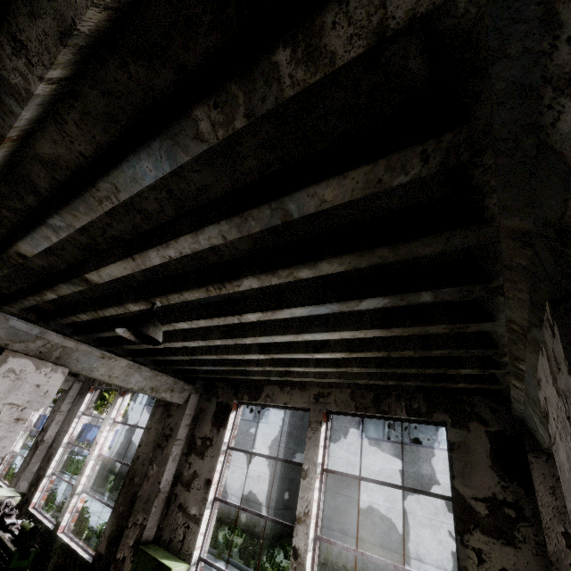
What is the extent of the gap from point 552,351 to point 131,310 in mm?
3505

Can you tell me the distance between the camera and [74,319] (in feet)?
13.3

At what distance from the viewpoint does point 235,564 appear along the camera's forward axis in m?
9.85

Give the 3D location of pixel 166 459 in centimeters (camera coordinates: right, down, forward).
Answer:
(-229, 333, 548)

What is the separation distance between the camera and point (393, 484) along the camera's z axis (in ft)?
12.0

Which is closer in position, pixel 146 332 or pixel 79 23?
pixel 79 23

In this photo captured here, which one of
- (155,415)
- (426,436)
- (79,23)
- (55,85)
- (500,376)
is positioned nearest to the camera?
(79,23)

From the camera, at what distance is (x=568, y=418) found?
818 mm

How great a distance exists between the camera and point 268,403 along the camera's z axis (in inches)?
206

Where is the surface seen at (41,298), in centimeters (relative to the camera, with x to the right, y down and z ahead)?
(-300, 16, 351)

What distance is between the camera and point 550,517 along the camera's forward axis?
2607 millimetres

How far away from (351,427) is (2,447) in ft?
42.9

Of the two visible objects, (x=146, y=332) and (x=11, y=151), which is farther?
(x=146, y=332)

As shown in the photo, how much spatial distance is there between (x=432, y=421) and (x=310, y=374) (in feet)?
5.69

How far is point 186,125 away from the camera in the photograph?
3.89 ft

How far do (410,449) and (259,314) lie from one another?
12682 millimetres

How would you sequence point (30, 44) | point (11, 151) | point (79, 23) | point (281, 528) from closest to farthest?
point (79, 23), point (30, 44), point (11, 151), point (281, 528)

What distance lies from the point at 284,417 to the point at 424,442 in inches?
660

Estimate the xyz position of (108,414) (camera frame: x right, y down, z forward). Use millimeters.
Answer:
(-4815, 3505, 7762)

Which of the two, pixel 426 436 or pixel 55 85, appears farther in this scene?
pixel 426 436

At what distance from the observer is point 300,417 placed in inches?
656

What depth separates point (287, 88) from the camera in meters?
1.00

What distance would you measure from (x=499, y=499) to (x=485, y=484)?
0.15 meters
